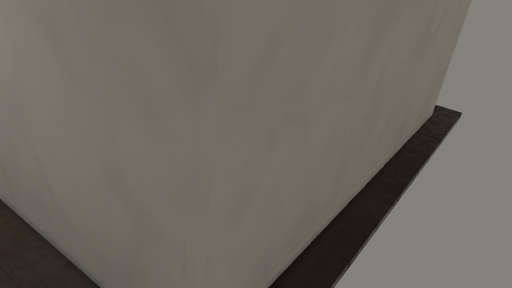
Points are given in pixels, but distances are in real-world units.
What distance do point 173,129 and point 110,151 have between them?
316 mm

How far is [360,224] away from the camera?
2052 mm

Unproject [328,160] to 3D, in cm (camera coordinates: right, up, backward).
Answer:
(30.8, -7.0, -166.4)

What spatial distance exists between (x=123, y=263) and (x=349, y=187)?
1.233 m

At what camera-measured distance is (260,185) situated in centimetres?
122.5

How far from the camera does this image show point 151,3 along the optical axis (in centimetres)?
83.4

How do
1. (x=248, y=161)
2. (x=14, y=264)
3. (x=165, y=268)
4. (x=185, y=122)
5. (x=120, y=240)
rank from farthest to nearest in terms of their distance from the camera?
(x=14, y=264)
(x=120, y=240)
(x=165, y=268)
(x=248, y=161)
(x=185, y=122)

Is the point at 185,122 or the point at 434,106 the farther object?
the point at 434,106

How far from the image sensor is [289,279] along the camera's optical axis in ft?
5.509

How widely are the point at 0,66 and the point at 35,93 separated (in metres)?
0.231

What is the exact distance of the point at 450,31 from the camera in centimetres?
280.1

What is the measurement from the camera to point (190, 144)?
91.5 centimetres

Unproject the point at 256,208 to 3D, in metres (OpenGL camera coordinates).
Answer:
(0.002, -0.208, -1.262)

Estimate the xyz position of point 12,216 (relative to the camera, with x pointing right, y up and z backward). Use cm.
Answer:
(-114.7, -34.2, -184.7)

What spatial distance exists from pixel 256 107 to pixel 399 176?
1767 millimetres

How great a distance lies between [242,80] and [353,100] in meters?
0.832

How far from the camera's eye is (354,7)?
131.2 centimetres

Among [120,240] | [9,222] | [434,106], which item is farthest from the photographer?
[434,106]

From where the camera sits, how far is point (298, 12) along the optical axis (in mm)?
1035

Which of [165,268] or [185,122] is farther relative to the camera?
[165,268]

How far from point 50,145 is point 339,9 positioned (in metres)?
1.083

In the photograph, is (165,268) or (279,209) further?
(279,209)

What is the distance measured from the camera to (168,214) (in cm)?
107.3
